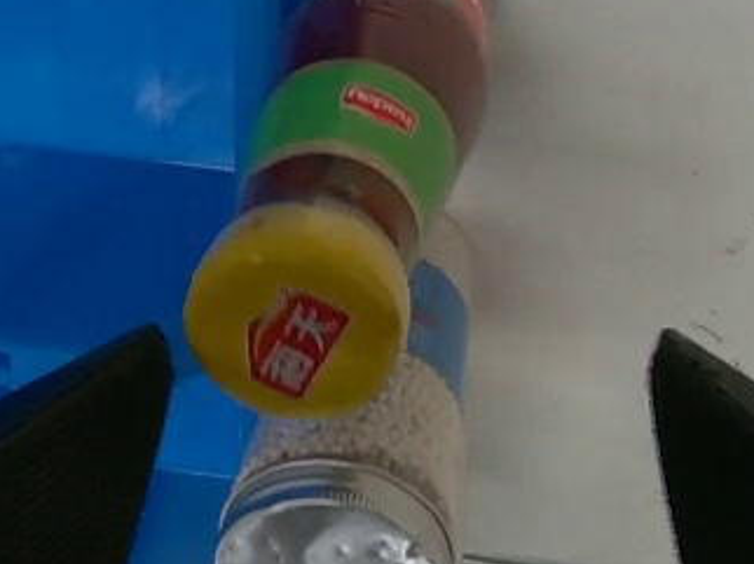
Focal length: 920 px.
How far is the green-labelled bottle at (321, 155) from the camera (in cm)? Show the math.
Actual size ≈ 3.5 cm
Endpoints: (256, 131), (442, 201)
Apparent size = sqrt((442 - 256)^2 + (201 - 131)^2) = 199 px
Distance = focal length * actual size / apparent size = 920 * 3.5 / 199 = 16.2 cm
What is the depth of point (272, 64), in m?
0.26
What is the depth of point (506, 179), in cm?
32.8
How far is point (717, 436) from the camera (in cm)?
11.3
